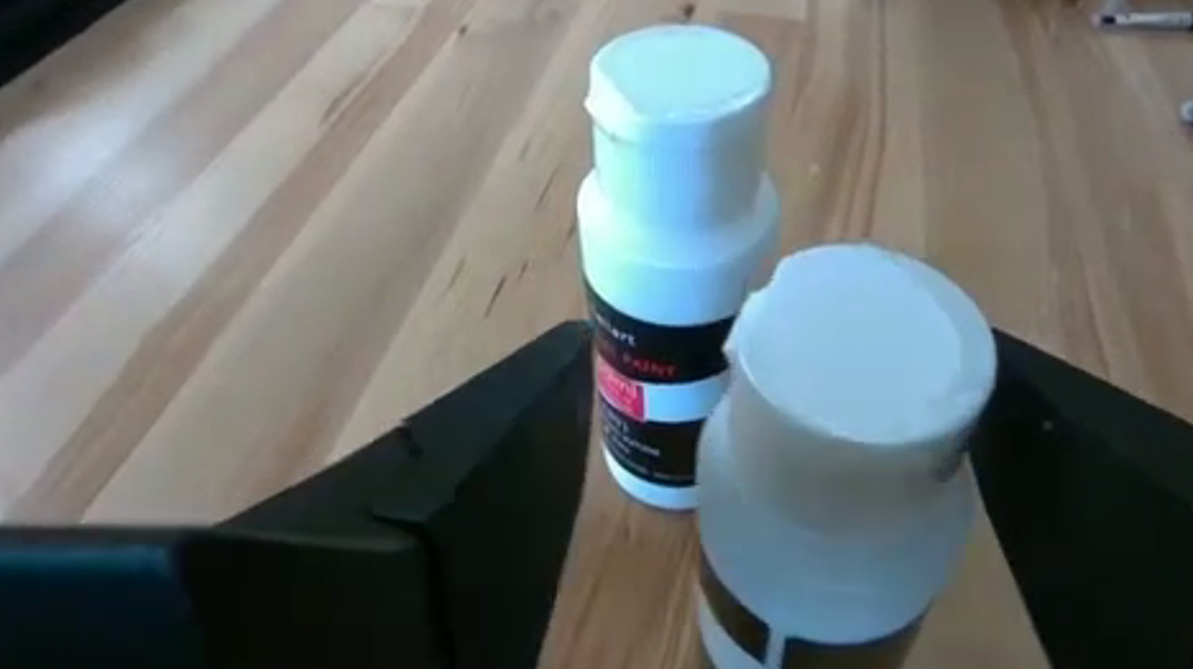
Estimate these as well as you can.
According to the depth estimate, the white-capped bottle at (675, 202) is 122 millimeters from the camera.
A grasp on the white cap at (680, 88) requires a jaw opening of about 25 millimeters.
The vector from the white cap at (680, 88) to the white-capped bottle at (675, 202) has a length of 17 millimeters.
